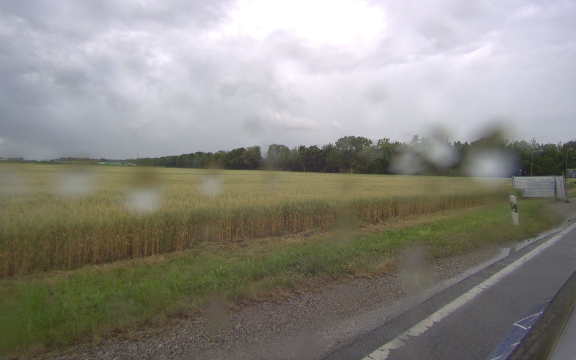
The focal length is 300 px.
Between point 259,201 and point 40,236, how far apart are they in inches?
190

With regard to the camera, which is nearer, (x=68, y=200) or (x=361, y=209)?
(x=68, y=200)

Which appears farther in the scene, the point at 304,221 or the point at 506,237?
the point at 304,221

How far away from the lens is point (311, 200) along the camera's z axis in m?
9.82

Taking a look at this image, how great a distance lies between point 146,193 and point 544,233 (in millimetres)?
12161

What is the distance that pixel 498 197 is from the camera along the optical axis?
68.5 feet

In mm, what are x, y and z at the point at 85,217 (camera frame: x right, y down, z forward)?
(-4001, 794, 6015)

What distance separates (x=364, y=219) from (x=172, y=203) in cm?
682

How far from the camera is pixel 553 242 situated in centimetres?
690

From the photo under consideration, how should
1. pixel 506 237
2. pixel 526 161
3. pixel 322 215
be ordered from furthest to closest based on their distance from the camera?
pixel 526 161 > pixel 322 215 > pixel 506 237

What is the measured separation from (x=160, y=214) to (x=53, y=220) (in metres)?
1.89

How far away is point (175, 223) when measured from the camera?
6766 millimetres

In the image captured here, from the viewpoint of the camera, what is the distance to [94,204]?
7.57 meters

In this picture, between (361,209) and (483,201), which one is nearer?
(361,209)

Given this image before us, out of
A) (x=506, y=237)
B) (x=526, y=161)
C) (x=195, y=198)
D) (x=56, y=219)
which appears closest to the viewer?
(x=56, y=219)

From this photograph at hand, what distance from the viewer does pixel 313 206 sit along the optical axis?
363 inches

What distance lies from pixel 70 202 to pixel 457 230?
947 centimetres

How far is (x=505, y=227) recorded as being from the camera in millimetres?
7720

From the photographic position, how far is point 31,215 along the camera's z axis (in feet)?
18.5

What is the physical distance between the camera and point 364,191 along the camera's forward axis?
14013 millimetres

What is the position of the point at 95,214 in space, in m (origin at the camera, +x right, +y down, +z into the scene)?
(-3.94, 0.77, 6.23)

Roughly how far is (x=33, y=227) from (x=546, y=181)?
33.3 m

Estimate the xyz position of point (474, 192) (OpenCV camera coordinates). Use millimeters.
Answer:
(11417, 933, 17863)
